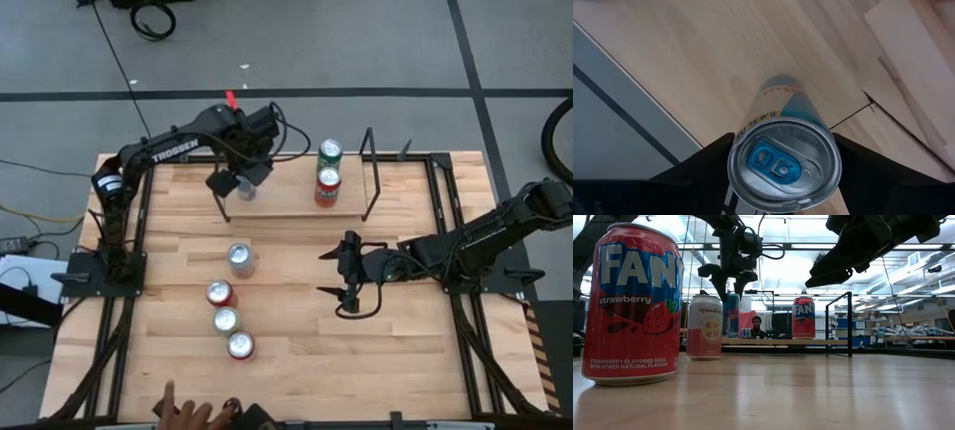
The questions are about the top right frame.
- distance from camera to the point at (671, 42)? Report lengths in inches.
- 8.1 in
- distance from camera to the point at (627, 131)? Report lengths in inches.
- 50.3 in
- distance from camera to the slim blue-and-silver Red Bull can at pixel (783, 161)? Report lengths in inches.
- 3.5 in
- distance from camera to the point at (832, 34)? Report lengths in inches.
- 8.8 in
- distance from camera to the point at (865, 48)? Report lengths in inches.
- 8.8 in
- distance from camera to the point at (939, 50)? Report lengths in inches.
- 8.5 in
